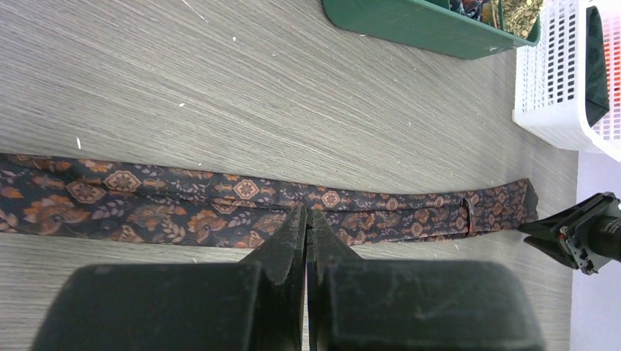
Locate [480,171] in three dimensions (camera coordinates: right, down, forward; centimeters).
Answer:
(25.1, -0.9, 46.5)

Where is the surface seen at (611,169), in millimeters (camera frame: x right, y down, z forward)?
(657, -18, 683)

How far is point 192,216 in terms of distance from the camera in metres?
0.232

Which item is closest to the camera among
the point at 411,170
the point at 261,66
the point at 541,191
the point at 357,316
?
the point at 357,316

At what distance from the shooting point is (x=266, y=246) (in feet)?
0.315

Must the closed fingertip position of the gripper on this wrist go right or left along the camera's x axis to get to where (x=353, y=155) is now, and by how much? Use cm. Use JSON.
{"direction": "right", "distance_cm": 4.7}

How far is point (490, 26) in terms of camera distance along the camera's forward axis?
0.329m

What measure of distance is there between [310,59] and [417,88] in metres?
0.159

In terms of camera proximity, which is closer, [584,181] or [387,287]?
[387,287]

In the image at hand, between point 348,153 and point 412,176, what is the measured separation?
0.339ft

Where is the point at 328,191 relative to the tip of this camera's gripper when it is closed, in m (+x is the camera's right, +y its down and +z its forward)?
(0.020, -0.005, 0.155)

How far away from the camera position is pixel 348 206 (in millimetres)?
317

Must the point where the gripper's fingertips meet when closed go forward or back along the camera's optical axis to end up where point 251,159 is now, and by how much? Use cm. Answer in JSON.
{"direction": "forward", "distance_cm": 11.1}

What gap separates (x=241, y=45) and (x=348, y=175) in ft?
0.510

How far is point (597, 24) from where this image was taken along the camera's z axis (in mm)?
580

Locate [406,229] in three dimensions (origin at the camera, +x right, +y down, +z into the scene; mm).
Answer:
(109, 59, 358)

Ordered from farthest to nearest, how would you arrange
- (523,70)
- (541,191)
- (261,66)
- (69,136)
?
(541,191) > (523,70) > (261,66) > (69,136)

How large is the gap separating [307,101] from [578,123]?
15.86 inches

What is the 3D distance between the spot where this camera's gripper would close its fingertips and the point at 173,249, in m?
0.125

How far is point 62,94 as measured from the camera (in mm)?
192

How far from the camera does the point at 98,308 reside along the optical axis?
1.23 inches

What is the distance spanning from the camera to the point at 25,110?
18.2 cm

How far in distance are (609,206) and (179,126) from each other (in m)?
0.550

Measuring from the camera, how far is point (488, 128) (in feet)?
1.592

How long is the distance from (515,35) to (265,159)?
0.356m

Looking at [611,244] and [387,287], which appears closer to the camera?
[387,287]

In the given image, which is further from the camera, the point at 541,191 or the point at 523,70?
the point at 541,191
